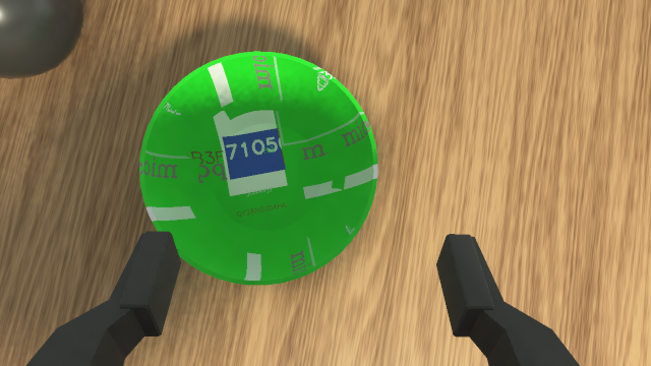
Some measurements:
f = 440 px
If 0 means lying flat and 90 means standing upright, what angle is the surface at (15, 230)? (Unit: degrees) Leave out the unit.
0
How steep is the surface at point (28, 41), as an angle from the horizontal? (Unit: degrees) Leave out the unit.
70
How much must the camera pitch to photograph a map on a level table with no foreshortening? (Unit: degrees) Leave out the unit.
8
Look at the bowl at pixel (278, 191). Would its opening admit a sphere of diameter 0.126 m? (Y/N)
N
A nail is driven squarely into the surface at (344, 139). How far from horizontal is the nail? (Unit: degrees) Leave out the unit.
34
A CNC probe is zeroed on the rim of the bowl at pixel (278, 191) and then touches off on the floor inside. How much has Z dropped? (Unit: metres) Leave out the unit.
0.031
